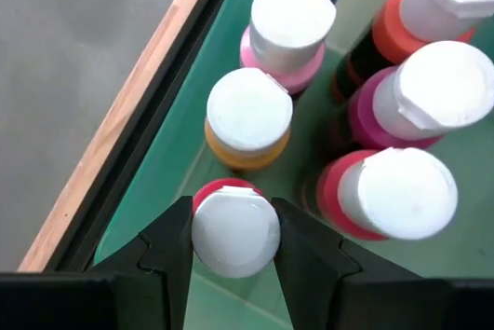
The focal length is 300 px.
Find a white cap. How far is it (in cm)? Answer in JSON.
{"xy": [236, 233], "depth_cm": 9.1}
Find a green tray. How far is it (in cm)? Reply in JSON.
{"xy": [233, 303], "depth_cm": 18.5}
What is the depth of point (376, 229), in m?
0.092
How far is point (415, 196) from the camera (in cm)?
8.9
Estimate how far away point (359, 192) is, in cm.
9.0
